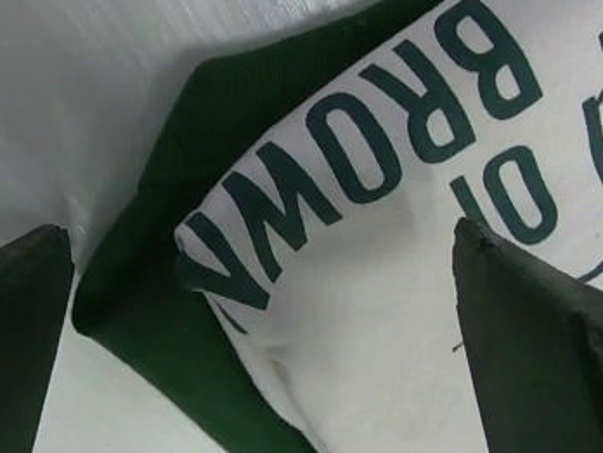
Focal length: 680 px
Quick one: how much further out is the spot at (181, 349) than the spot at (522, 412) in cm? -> 5.2
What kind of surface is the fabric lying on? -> A smooth, pale grey surface
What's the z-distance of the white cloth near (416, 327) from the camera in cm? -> 17.5
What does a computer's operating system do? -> It manages the computer's hardware and lets other programs run on it.
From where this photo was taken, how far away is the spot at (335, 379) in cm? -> 17.2
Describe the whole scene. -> A piece of green and white fabric lies on a pale, slightly shiny surface. The white part has large dark green letters printed on it, and the green part shows along its edges. Two dark gripper fingers reach in from the left and right sides of the view.
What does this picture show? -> It shows a close-up of green and white fabric with dark green lettering, seen between two dark gripper fingers.
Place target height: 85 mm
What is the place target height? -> 85 mm
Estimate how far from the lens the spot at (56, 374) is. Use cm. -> 16.1
